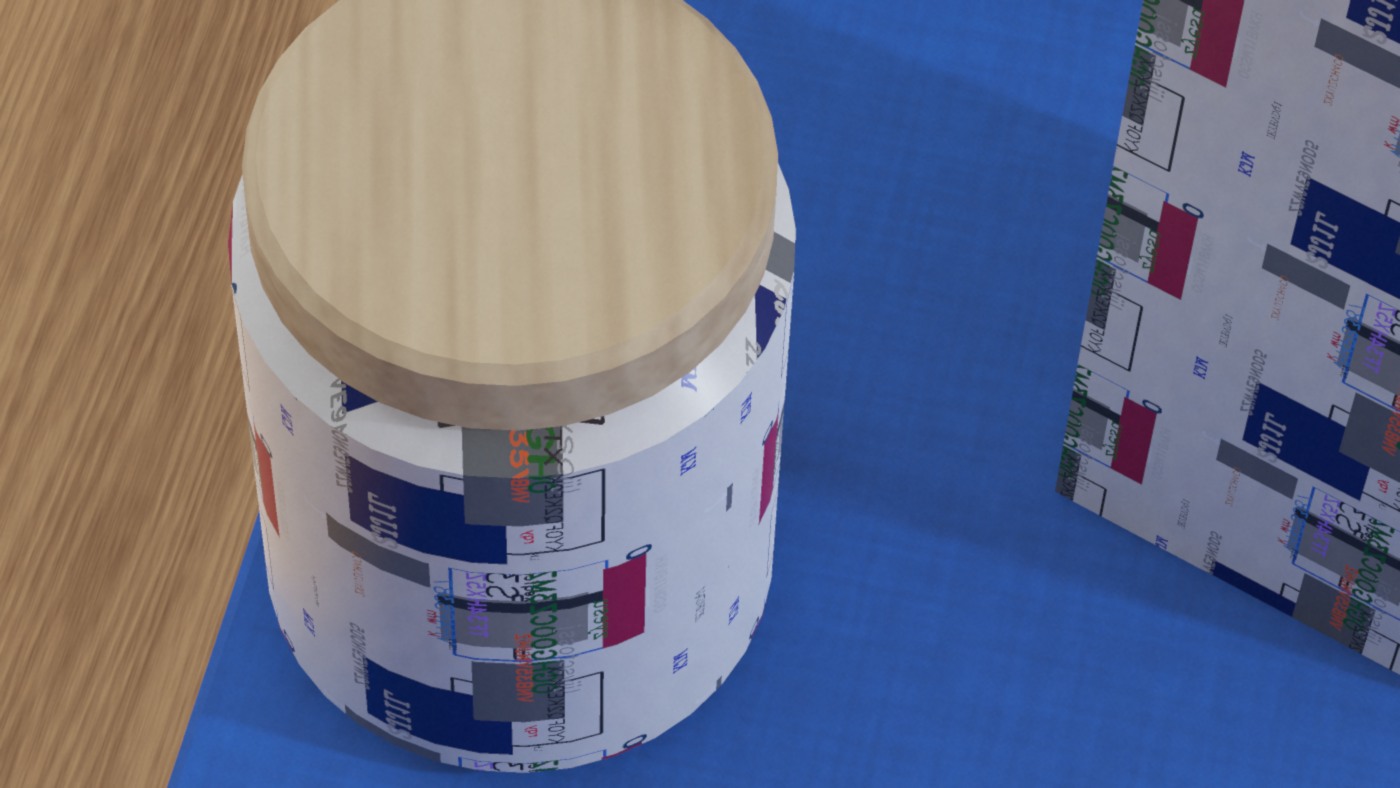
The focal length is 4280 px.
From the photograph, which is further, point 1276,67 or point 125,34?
point 125,34

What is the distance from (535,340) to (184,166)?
1.06m

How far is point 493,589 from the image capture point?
597 millimetres

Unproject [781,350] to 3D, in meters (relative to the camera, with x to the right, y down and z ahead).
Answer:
(0.011, -0.006, 0.596)

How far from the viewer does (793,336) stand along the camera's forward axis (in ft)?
2.27

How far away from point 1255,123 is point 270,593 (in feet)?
0.57

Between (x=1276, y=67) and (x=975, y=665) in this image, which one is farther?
(x=975, y=665)

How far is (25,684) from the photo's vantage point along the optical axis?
4.855ft

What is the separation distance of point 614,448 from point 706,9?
0.17 m

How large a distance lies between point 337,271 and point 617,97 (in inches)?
1.84

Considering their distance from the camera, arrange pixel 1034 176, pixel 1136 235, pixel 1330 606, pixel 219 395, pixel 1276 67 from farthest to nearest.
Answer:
pixel 219 395 → pixel 1034 176 → pixel 1330 606 → pixel 1136 235 → pixel 1276 67

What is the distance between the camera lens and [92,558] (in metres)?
1.51

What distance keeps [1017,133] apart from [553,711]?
0.15 m

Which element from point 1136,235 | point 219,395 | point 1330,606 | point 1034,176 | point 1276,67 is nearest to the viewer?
point 1276,67

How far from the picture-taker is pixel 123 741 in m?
1.47

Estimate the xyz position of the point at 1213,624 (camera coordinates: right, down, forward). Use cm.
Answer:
(8.0, 3.6, 66.6)

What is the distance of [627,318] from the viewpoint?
1.842ft

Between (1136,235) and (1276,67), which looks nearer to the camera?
(1276,67)

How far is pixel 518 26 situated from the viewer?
58.7 cm

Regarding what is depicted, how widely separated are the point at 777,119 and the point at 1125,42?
6.2 centimetres

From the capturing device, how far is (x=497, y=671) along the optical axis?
61.7 cm

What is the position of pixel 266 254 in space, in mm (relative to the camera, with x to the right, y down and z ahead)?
(-58, -19, 568)

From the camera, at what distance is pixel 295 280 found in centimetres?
56.4
